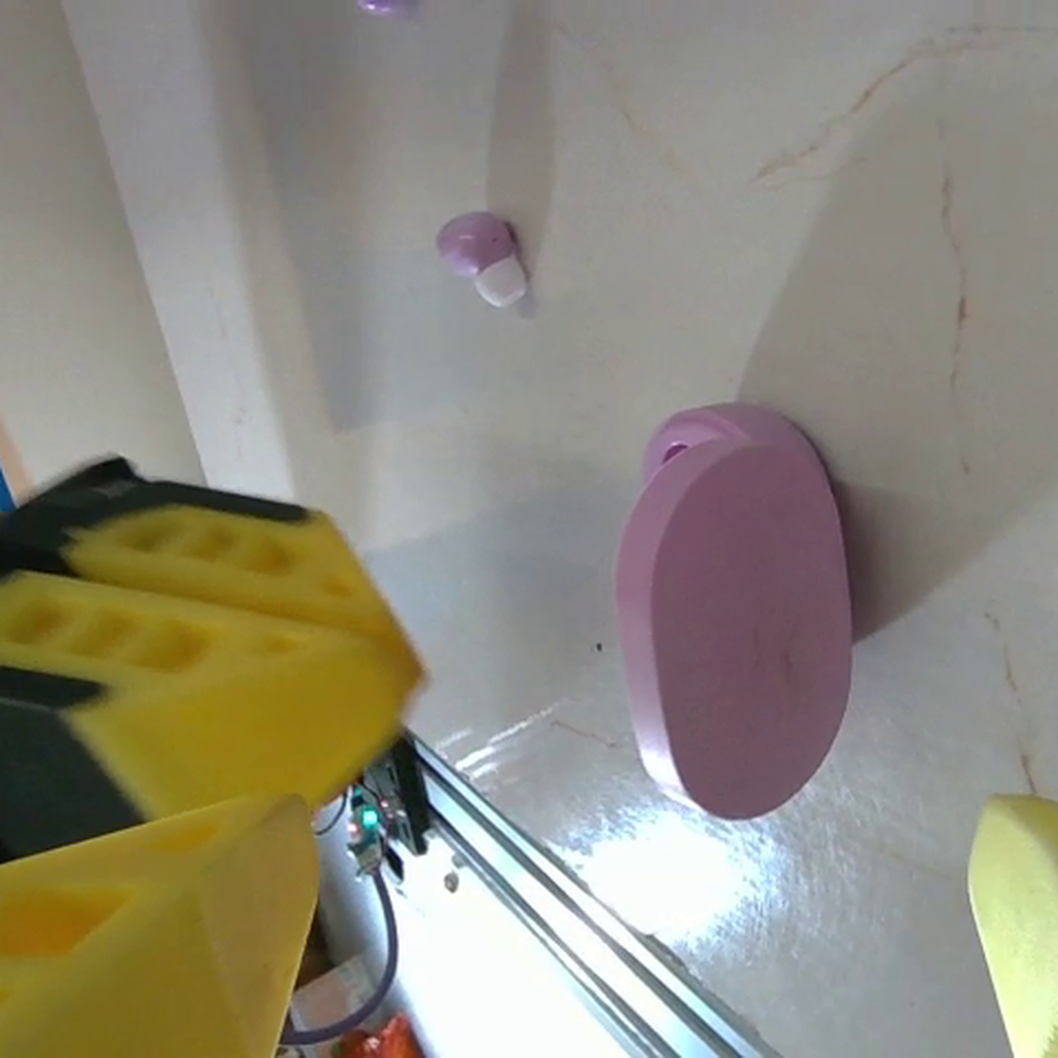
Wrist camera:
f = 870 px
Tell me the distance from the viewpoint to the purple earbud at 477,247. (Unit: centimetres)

20.6

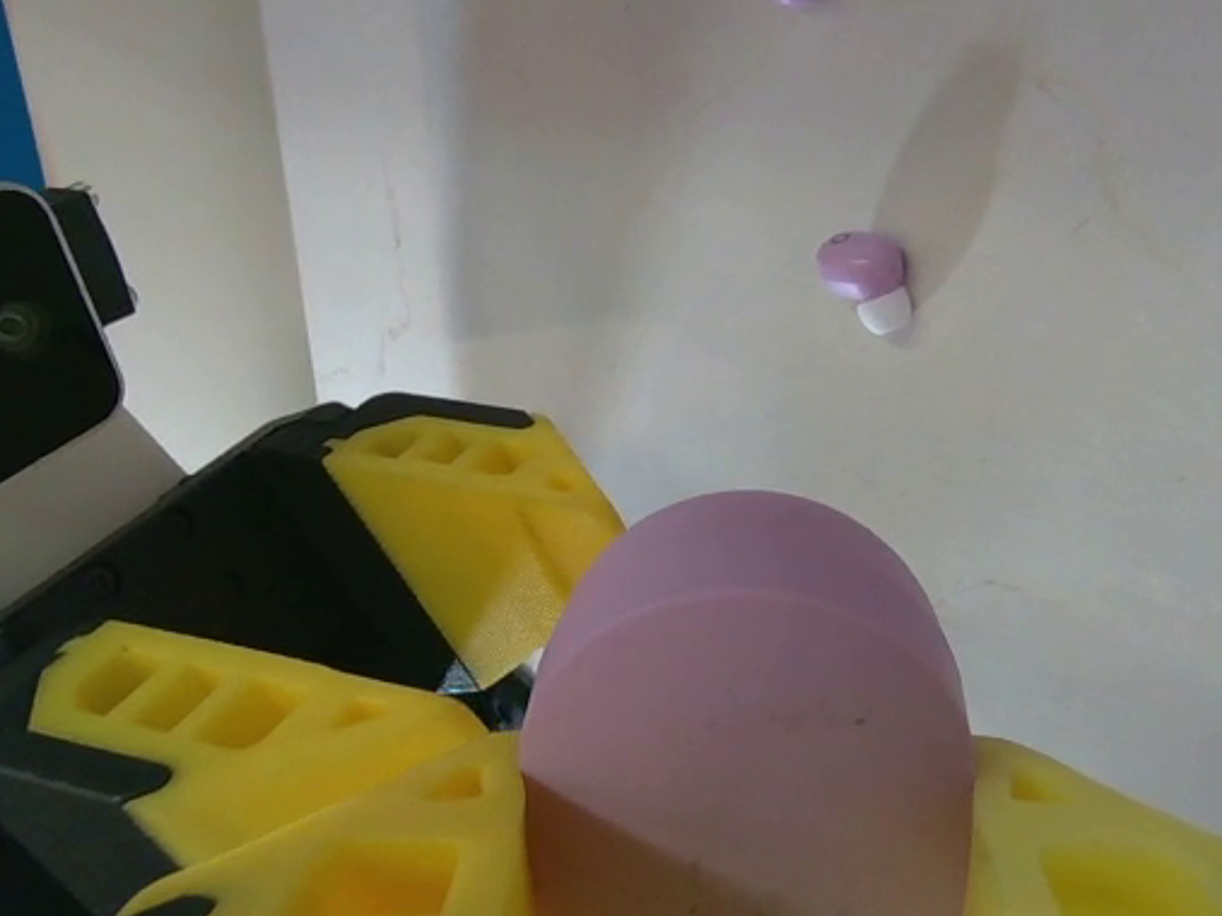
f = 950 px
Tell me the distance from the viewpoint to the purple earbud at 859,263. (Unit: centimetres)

21.3

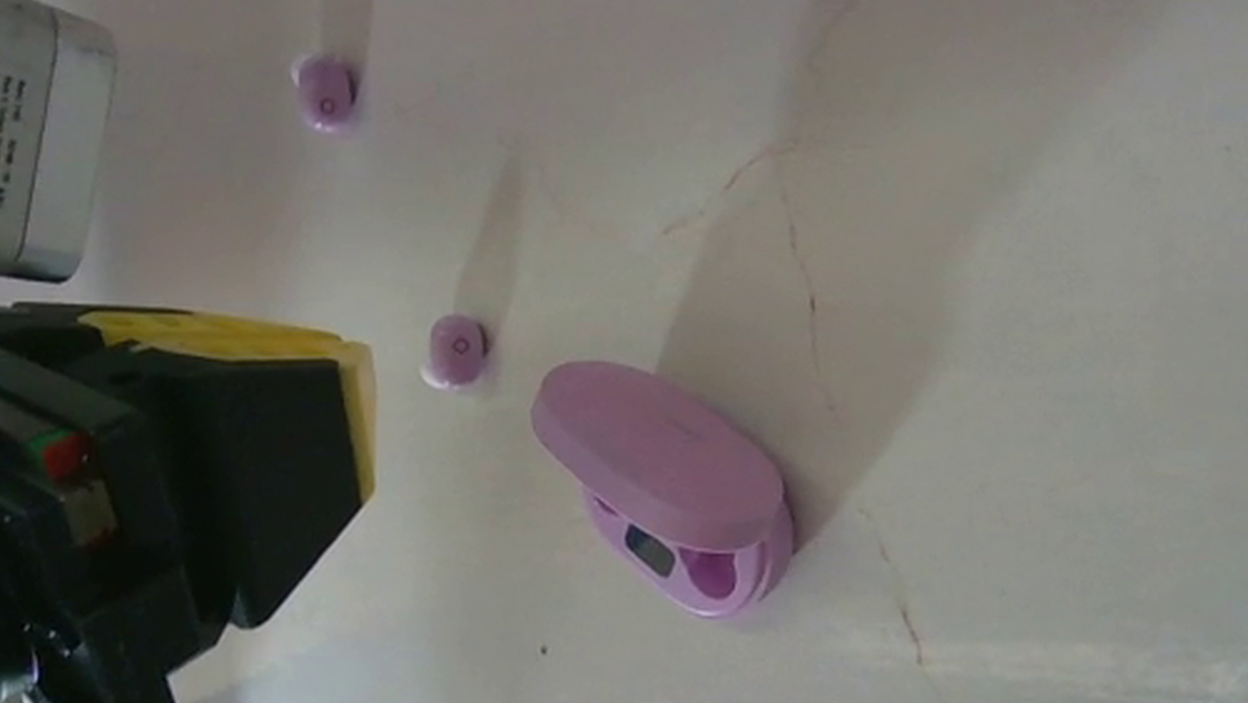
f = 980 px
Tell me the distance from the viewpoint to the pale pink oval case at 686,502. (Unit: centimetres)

19.0

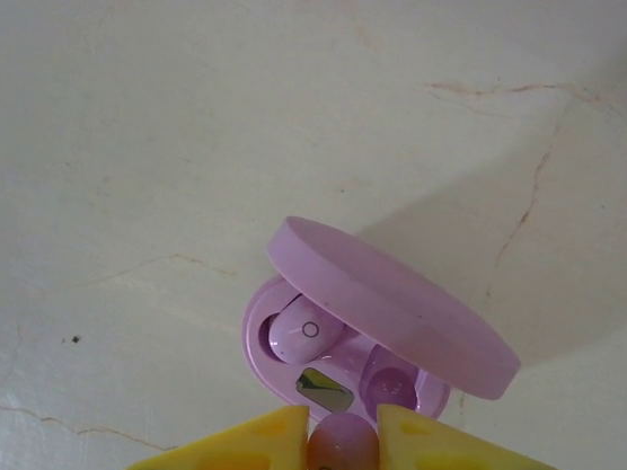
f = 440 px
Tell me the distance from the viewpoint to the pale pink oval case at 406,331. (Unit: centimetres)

8.2

